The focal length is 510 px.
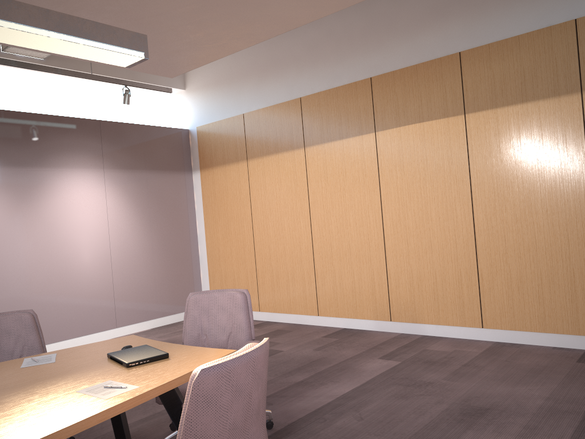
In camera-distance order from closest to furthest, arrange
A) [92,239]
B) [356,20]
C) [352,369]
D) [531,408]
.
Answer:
[531,408] → [352,369] → [356,20] → [92,239]

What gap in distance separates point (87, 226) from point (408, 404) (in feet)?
16.2

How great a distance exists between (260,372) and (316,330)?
4586mm

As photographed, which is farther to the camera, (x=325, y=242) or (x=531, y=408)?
(x=325, y=242)

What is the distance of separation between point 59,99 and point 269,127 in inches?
115

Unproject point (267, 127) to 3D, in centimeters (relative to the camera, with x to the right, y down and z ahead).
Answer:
(-35, -129, 713)

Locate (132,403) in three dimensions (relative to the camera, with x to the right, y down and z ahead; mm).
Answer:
(-652, 753, 2070)

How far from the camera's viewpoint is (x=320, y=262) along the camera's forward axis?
262 inches

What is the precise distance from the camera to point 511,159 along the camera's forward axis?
5.04m

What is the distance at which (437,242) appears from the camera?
559 cm

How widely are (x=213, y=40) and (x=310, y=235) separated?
298 cm

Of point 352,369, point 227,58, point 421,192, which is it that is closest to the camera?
point 352,369

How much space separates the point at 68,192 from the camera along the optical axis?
6667 mm

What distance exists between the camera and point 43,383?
2382mm

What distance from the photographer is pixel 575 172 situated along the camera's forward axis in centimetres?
468

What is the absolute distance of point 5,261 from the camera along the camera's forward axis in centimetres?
603

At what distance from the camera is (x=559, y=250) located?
4808 mm

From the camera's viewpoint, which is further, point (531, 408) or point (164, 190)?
point (164, 190)

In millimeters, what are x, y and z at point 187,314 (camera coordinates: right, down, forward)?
(-758, 684, 3665)

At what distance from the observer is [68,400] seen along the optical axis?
6.91 feet

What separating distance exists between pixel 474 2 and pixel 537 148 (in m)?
1.66

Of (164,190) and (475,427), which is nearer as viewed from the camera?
(475,427)

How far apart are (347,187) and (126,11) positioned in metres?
3.37
